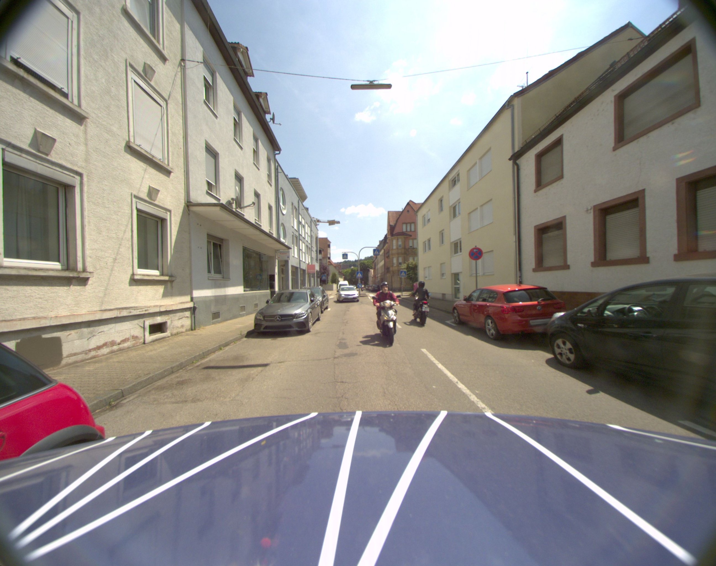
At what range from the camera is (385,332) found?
7115 millimetres

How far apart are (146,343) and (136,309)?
97 centimetres

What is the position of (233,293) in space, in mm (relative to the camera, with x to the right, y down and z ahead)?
(-5551, 342, 11060)

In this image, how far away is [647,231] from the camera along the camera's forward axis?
6127 millimetres

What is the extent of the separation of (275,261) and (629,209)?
55.2 feet

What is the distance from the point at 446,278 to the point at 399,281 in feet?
94.8

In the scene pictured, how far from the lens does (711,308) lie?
117 inches

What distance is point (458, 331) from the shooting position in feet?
28.8

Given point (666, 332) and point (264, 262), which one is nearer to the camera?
point (666, 332)

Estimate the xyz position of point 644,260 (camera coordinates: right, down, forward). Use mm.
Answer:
(7057, -621, 6223)

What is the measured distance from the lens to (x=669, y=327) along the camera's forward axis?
9.92 ft

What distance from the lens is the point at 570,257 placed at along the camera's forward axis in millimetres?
8319

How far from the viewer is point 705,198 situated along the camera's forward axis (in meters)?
5.23

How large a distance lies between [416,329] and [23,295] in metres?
9.19

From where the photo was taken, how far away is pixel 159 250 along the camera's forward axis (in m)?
7.22

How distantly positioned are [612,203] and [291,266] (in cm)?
2324

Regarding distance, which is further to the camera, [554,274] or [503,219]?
[503,219]

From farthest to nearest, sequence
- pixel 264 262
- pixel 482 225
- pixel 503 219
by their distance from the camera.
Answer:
pixel 264 262 > pixel 482 225 > pixel 503 219

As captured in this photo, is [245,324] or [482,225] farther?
[482,225]

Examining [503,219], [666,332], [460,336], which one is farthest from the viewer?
[503,219]

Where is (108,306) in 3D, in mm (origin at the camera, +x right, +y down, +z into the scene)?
(-5525, 453, 5533)

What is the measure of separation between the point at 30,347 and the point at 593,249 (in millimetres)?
13086

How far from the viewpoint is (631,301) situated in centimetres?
361
